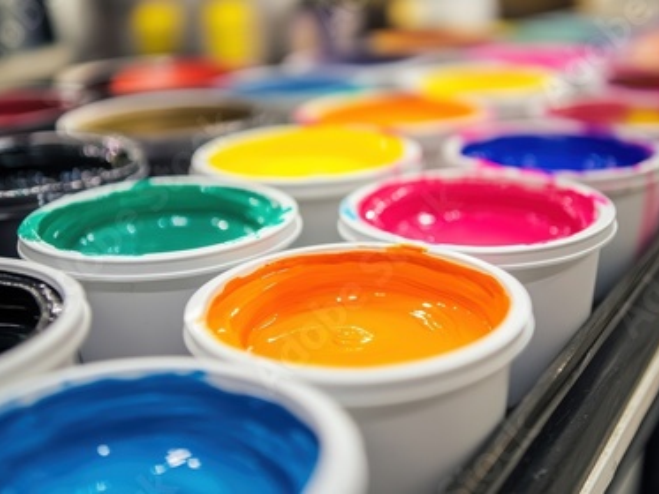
Along its longest axis, how long is the open bucket at pixel 152,251? Tell me briefly.
That's around 138 millimetres.
i need the depth for the open bucket at pixel 152,251
Tell me briefly.
I'd say 626 millimetres.
